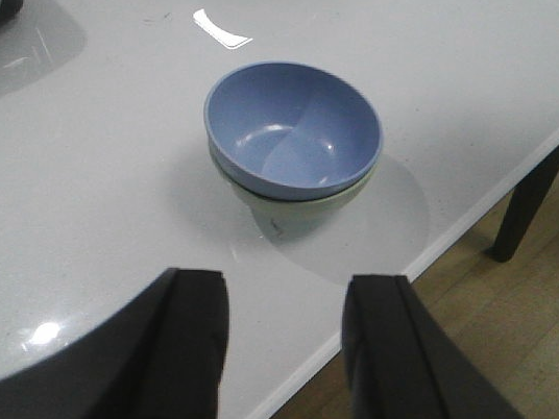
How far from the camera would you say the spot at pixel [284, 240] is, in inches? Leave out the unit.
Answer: 15.8
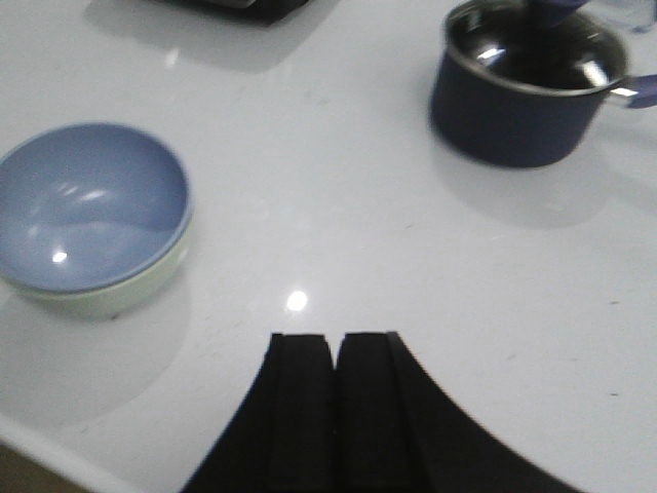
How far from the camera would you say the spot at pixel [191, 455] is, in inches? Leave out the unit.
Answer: 12.0
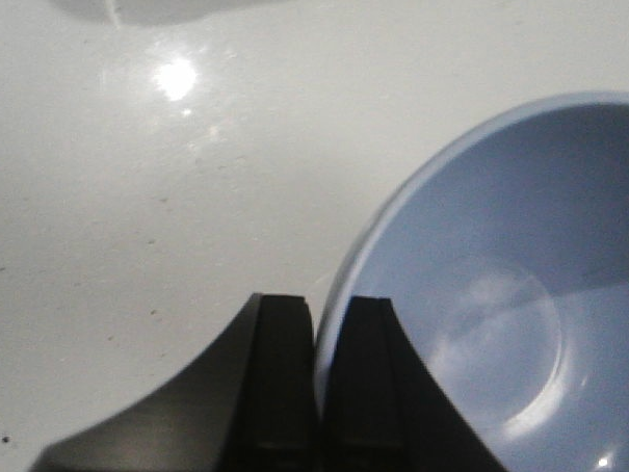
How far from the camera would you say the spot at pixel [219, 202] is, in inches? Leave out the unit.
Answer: 11.1
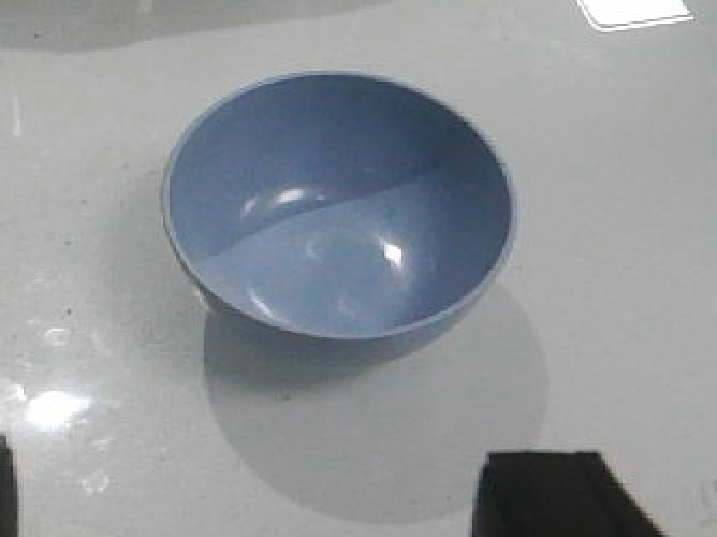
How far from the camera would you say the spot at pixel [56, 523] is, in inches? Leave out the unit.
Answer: 14.5
